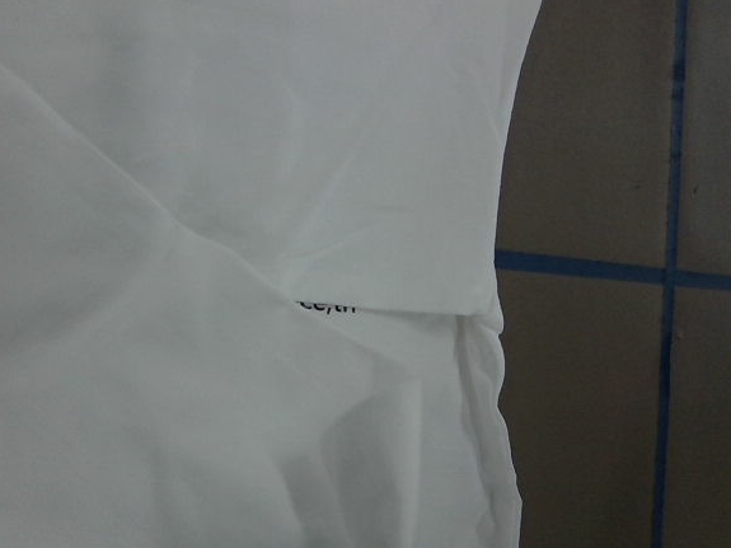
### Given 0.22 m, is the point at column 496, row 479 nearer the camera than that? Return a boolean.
false

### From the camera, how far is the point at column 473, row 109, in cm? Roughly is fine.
about 29 cm

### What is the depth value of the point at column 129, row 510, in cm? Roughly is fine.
about 21 cm

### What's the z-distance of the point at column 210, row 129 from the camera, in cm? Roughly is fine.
about 23 cm

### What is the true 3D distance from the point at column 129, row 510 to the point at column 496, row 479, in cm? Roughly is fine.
about 17 cm

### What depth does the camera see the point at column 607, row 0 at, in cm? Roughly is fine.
about 34 cm

